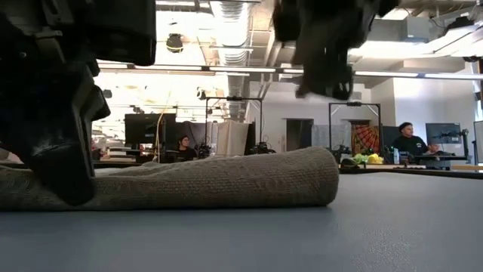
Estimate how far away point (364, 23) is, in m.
0.268
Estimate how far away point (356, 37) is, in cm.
27.7
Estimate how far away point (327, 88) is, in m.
0.332
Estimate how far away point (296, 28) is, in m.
0.312
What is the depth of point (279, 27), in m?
0.316
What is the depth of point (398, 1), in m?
0.321
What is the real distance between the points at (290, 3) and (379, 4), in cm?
10.6
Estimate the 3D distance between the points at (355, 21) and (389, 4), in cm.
11.2
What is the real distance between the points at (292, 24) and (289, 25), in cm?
0.4
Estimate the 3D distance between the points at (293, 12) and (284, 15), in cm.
1.1
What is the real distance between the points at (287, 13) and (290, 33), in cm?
2.5
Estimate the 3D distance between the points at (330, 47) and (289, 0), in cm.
7.6
